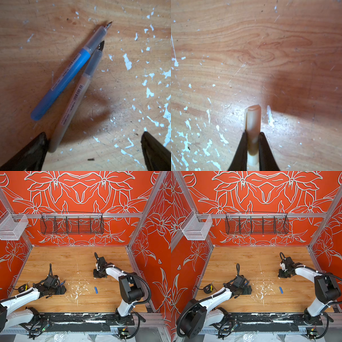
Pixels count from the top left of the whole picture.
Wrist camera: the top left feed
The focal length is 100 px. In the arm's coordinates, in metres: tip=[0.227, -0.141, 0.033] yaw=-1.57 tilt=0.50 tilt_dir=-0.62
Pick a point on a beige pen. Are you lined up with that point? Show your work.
Beige pen: pixel (72, 106)
Where the gripper would land: (86, 126)
Gap right in the image ≈ -0.017 m
Gap up in the image ≈ 0.028 m
Image right, in the arm's axes = (cos(yaw), sin(yaw)) = (cos(-1.57), sin(-1.57)) = (0.001, -1.000)
Image up, in the arm's axes = (-sin(yaw), cos(yaw)) = (1.000, 0.001)
Move = gap right × image right + gap up × image up = -0.017 × (0.001, -1.000) + 0.028 × (1.000, 0.001) = (0.028, 0.017) m
Goal = tip + move = (0.227, -0.141) + (0.028, 0.017) = (0.255, -0.124) m
Distance to move = √(0.028² + 0.017²) = 0.033 m
Lined up (within 0.02 m)? 0.033 ≥ 0.02, so no
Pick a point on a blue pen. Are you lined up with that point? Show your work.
Blue pen: pixel (63, 82)
Where the gripper would land: (86, 126)
Gap right in the image ≈ -0.025 m
Gap up in the image ≈ 0.050 m
Image right, in the arm's axes = (cos(yaw), sin(yaw)) = (cos(-1.57), sin(-1.57)) = (0.001, -1.000)
Image up, in the arm's axes = (-sin(yaw), cos(yaw)) = (1.000, 0.001)
Move = gap right × image right + gap up × image up = -0.025 × (0.001, -1.000) + 0.050 × (1.000, 0.001) = (0.050, 0.025) m
Goal = tip + move = (0.227, -0.141) + (0.050, 0.025) = (0.277, -0.116) m
Distance to move = √(0.050² + 0.025²) = 0.056 m
Lined up (within 0.02 m)? 0.056 ≥ 0.02, so no
